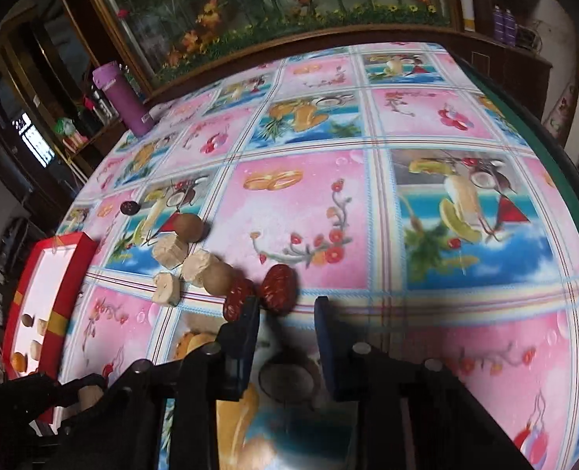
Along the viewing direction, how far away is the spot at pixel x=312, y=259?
0.147 metres
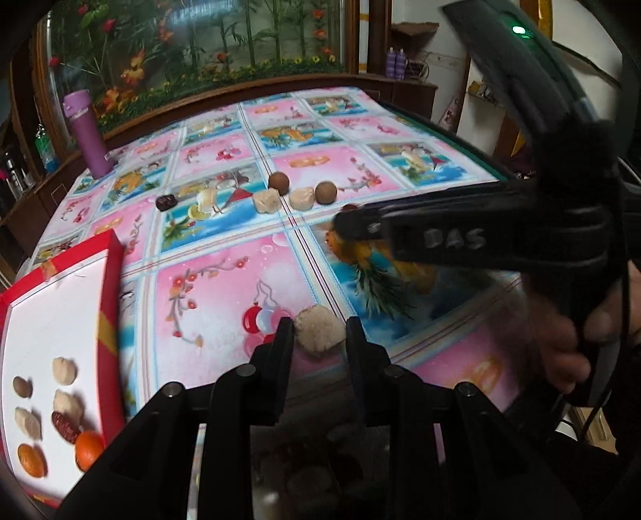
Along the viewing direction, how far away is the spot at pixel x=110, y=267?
0.164 metres
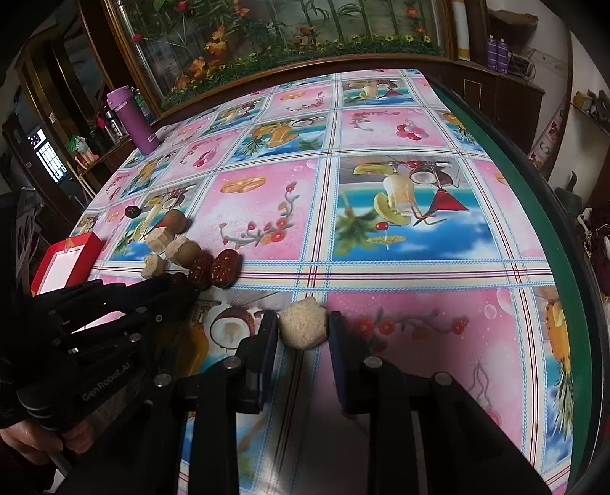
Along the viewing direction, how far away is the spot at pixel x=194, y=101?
1.034 metres
